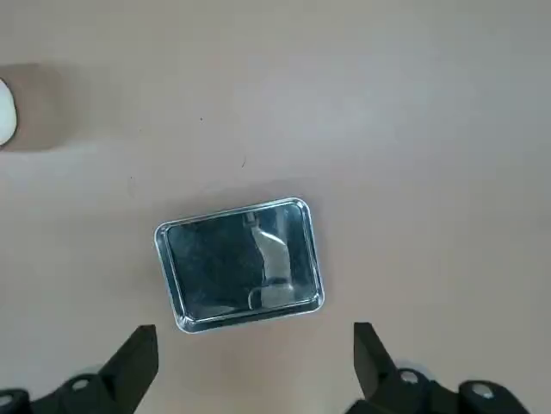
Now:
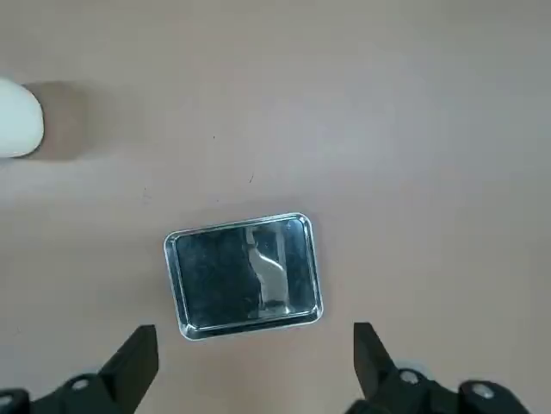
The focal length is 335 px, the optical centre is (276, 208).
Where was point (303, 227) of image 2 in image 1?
[301, 213]
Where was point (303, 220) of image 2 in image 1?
[301, 205]
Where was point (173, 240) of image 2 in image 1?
[164, 231]
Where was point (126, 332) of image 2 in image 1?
[121, 327]
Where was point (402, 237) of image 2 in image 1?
[407, 219]
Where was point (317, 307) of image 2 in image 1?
[318, 295]
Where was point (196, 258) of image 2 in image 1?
[190, 249]
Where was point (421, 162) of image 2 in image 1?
[426, 138]
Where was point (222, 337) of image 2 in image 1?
[221, 329]
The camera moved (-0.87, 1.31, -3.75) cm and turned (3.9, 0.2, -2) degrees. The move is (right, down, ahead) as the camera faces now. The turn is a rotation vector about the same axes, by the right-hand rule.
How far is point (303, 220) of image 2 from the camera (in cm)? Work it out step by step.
In image 1: (301, 205)
Lens distortion: small
With the camera's turn undone = (301, 205) rotated by (-3.9, -0.2, 2) degrees = (300, 229)
Shift in y = 229 - 220 = 9 px, too small to triangulate
Depth ≈ 60.1 cm
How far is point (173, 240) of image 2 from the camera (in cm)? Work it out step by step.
In image 1: (164, 231)
Lens distortion: small
With the camera's turn undone = (164, 231) rotated by (-3.9, -0.2, 2) degrees = (161, 250)
Shift in x = 161 - 173 = -12 px
Pixels from centre = 161 - 276 = -115 px
Depth = (focal length * move right - pixels from centre * move ahead) / shift = (335 * (-0.87) - (-115) * (-3.75)) / (-12) = (-291.45 - 431.25) / (-12) = -722.7 / (-12) = 60.2 cm
